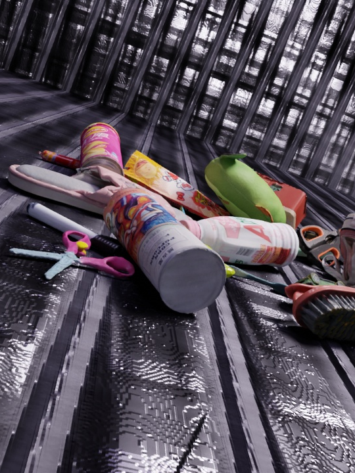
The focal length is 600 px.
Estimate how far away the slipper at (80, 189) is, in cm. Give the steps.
Edges: (12, 165), (186, 218)
Physical span across the view ≈ 26.4 cm
Apparent span = √((186 - 12)² + (218 - 165)²) = 182 px
Depth = focal length · physical span / apparent span = 600 · 26.4 / 182 = 87.0 cm
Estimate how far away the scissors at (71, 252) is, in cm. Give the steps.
Edges: (9, 250), (134, 272)
Physical span across the view ≈ 12.9 cm
Apparent span = √((134 - 9)² + (272 - 250)²) = 127 px
Depth = focal length · physical span / apparent span = 600 · 12.9 / 127 = 60.9 cm
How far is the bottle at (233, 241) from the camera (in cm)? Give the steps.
Edges: (181, 222), (297, 235)
Physical span across the view ≈ 16.7 cm
Apparent span = √((297 - 181)² + (235 - 222)²) = 117 px
Depth = focal length · physical span / apparent span = 600 · 16.7 / 117 = 85.6 cm
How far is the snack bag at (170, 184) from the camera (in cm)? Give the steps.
Edges: (130, 155), (226, 215)
Physical span across the view ≈ 20.3 cm
Apparent span = √((226 - 130)² + (215 - 155)²) = 113 px
Depth = focal length · physical span / apparent span = 600 · 20.3 / 113 = 107.8 cm
